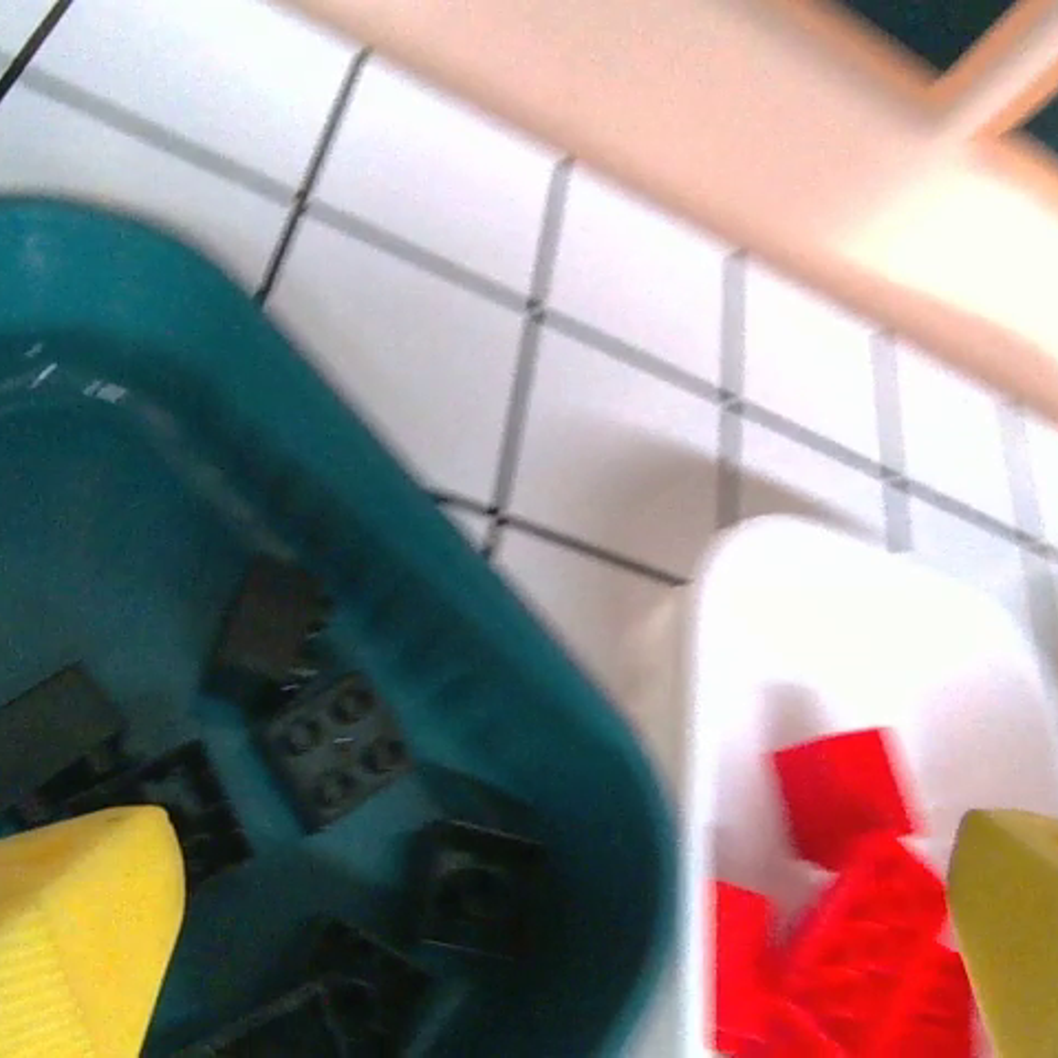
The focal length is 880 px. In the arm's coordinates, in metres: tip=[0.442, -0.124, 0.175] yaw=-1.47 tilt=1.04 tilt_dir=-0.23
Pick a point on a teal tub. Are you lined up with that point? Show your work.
Teal tub: pixel (490, 664)
Spot straight below the gripper: (247, 935)
Offset right in the picture ≈ 0.045 m
Offset up in the picture ≈ 0.066 m
Picture right, in the arm's axes = (cos(yaw), sin(yaw)) = (cos(-1.47), sin(-1.47)) = (0.101, -0.995)
Picture up, in the arm's axes = (-sin(yaw), cos(yaw)) = (0.995, 0.101)
Move = offset right * picture right + offset up * picture up = 0.045 * (0.101, -0.995) + 0.066 * (0.995, 0.101) = (0.070, -0.038) m
Goal = tip + move = (0.442, -0.124) + (0.070, -0.038) = (0.512, -0.162) m
Distance to move = sqrt(0.070^2 + (-0.038)^2) = 0.080 m
Lined up (within 0.02 m)? 0.080 >= 0.02, so no
